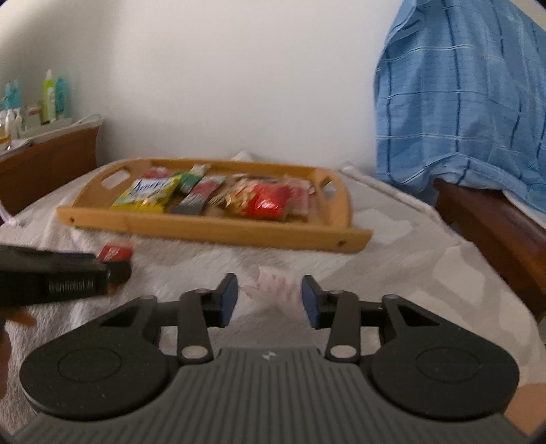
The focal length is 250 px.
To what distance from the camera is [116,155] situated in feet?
2.316

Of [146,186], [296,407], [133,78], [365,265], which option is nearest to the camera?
[296,407]

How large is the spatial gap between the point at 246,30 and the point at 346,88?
307 millimetres

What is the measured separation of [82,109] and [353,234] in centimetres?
91.9

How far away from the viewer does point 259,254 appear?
24.3 centimetres

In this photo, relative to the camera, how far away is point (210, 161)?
1.505 feet

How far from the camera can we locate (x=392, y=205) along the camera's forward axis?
1.332ft

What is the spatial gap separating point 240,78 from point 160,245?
535 millimetres

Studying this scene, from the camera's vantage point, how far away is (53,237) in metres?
0.238

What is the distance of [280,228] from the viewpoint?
24.3 centimetres

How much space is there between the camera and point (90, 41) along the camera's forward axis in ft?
1.713

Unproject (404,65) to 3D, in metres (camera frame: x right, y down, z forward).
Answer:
(0.316, -0.367, 0.457)

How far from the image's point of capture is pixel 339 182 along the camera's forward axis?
0.339 metres

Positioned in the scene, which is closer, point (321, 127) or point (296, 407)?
point (296, 407)

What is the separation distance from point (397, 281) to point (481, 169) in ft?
1.447

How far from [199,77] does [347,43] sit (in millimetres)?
407

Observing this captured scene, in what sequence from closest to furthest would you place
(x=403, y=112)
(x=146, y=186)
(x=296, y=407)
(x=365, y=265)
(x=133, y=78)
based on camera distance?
(x=296, y=407) → (x=365, y=265) → (x=146, y=186) → (x=403, y=112) → (x=133, y=78)

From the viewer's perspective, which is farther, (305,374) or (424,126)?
(424,126)

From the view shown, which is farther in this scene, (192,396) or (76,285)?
(76,285)

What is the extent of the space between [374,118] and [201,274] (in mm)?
611

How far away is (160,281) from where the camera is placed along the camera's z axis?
0.201 meters

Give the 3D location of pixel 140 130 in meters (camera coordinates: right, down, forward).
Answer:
(-0.399, -0.275, 0.670)

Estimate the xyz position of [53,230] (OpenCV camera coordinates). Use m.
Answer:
(-0.294, 0.013, 0.250)
